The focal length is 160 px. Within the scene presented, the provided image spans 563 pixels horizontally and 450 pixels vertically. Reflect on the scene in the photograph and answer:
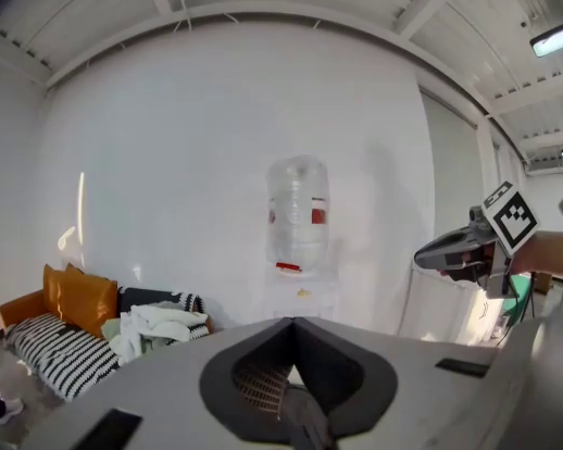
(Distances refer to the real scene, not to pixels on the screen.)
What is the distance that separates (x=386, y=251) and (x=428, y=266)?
855mm

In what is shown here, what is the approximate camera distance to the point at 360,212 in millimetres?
913

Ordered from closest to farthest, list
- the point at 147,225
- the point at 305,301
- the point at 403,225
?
the point at 305,301
the point at 147,225
the point at 403,225

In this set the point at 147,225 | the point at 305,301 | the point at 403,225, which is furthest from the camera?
the point at 403,225

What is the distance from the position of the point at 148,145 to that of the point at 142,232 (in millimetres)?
530

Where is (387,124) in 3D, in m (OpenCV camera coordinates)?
(0.723, -0.707, 0.924)

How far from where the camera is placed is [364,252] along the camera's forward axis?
36.27 inches

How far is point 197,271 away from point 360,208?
3.293 feet

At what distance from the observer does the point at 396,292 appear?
955mm

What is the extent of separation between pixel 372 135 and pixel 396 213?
1.740ft

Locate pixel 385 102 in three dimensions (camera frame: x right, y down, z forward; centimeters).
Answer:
(74.3, -90.3, 92.3)

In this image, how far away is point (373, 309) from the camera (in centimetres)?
93.8

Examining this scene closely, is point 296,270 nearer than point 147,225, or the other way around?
point 296,270

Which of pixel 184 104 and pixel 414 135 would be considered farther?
pixel 414 135

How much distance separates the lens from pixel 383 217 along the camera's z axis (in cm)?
92.9

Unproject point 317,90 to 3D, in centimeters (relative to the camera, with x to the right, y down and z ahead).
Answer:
(22.7, -86.2, 88.0)

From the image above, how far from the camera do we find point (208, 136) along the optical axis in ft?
2.734

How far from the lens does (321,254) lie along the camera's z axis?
2.136 ft

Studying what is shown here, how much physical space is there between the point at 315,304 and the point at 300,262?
0.568 ft

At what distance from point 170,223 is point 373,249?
120.8 centimetres

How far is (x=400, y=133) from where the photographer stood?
935 millimetres

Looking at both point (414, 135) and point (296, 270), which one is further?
point (414, 135)

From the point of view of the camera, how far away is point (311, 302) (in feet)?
1.851
